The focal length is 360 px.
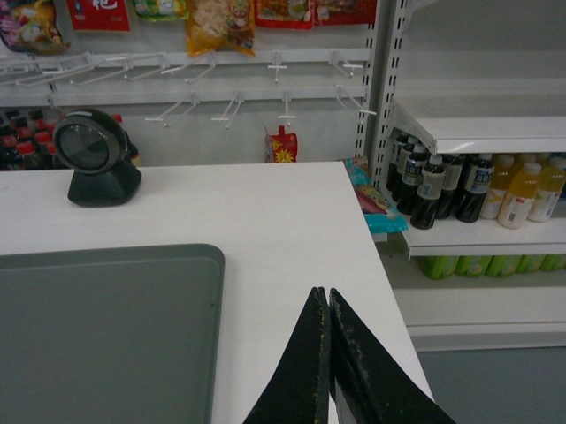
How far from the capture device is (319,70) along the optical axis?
983 mm

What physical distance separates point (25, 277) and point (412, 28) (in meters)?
1.014

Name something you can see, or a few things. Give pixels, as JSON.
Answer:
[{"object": "shelf", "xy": [478, 132]}]

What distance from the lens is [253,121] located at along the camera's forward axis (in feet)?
3.464

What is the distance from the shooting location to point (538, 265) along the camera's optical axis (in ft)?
3.833

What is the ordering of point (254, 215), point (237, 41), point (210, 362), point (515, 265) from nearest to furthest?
point (210, 362) → point (254, 215) → point (237, 41) → point (515, 265)

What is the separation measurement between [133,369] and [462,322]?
3.207 feet

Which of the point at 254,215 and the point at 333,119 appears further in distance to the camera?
the point at 333,119

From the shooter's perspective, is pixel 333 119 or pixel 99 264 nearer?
pixel 99 264

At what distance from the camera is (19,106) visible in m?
0.978

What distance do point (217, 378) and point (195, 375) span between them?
0.060 feet

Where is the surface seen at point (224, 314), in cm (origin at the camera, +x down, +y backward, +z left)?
(9.9, -36.3, 6.7)

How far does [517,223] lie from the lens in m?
0.979

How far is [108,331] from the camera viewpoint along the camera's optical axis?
342 millimetres

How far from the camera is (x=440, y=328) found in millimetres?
1027

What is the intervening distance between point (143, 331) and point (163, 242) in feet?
0.485

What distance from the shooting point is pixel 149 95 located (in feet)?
3.237

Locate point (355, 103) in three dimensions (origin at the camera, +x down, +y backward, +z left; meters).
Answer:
(-0.331, -1.029, -0.190)
